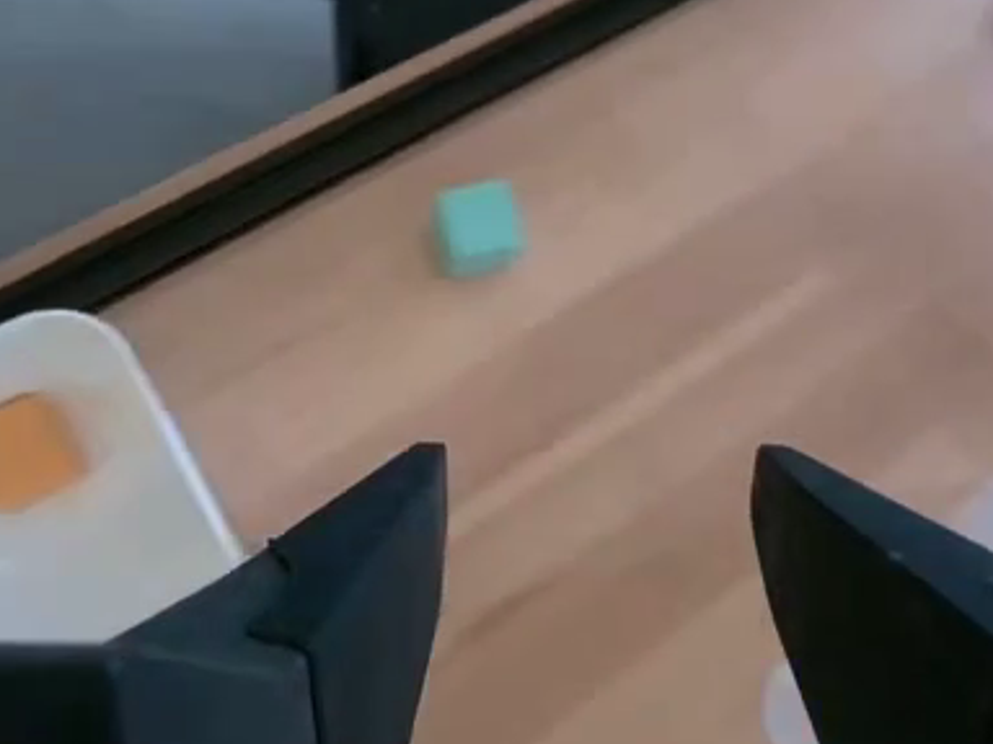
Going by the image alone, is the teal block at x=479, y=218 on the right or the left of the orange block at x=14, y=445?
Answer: right
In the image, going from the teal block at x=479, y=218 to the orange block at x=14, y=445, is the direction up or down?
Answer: down
